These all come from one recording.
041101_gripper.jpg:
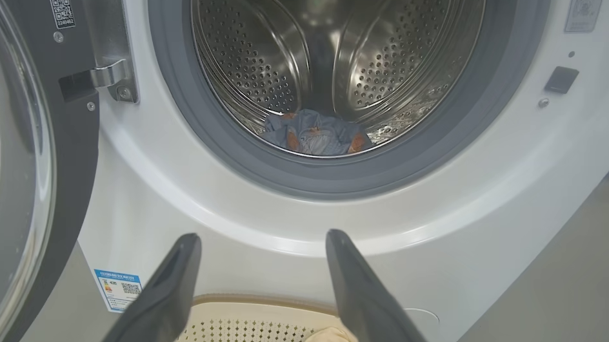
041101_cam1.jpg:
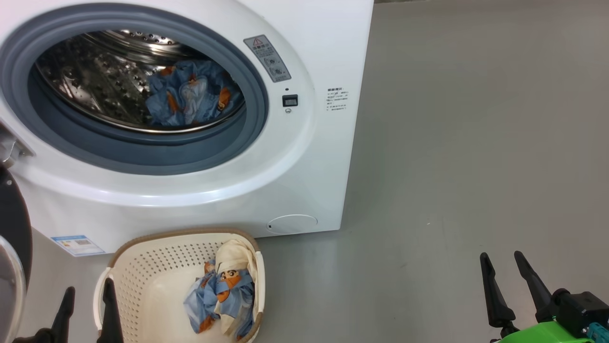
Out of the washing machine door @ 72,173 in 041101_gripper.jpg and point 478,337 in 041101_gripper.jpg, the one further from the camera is point 478,337 in 041101_gripper.jpg.
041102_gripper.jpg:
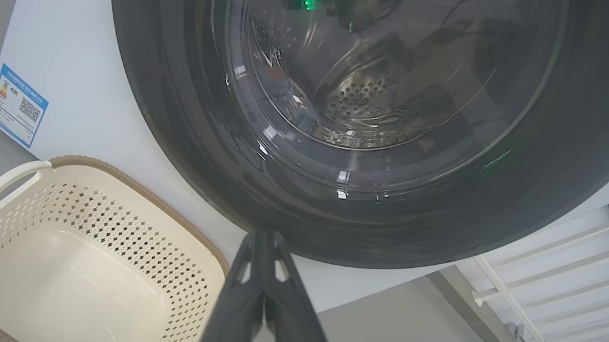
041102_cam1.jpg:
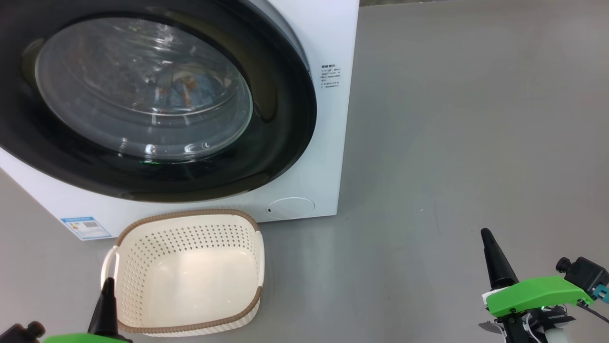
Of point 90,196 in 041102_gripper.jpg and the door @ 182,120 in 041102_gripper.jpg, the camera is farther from point 90,196 in 041102_gripper.jpg.
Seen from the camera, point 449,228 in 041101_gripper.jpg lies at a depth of 36.9 centimeters.
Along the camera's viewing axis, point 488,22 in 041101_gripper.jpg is 28.9 centimeters out.
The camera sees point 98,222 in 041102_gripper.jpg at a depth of 41.5 centimeters.
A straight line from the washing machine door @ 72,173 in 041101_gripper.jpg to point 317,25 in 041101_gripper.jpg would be 46.8 centimeters long.
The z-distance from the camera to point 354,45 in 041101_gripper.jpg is 57.2 centimeters.
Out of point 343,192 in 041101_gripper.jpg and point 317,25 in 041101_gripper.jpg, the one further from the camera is point 317,25 in 041101_gripper.jpg.
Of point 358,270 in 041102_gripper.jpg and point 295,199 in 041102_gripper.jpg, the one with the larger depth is point 358,270 in 041102_gripper.jpg.
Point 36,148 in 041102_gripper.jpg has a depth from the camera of 39.7 centimeters.
